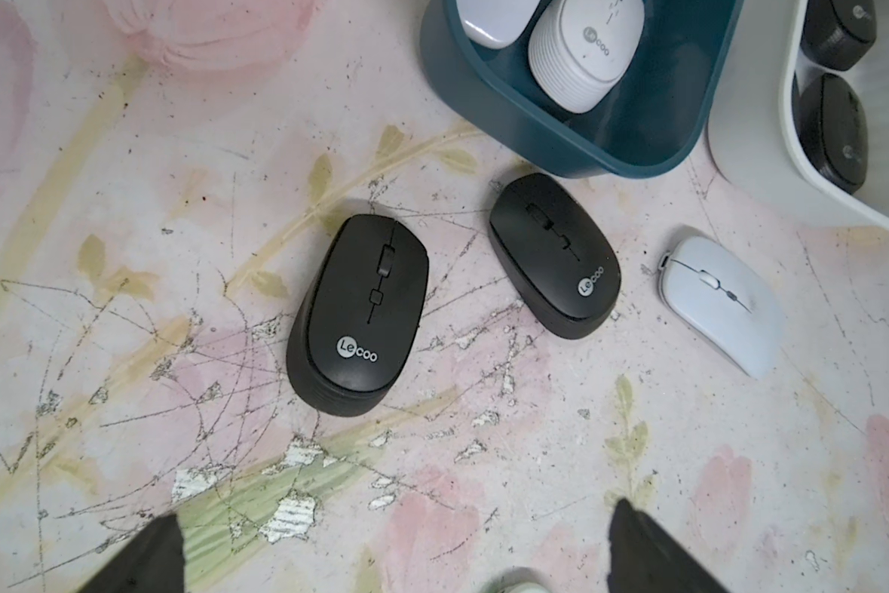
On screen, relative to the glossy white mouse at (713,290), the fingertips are lower.
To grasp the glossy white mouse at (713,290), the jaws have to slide right.
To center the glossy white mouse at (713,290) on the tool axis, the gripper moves 0.205 m to the right and 0.079 m down.
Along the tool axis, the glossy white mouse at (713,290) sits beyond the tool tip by 0.223 m.
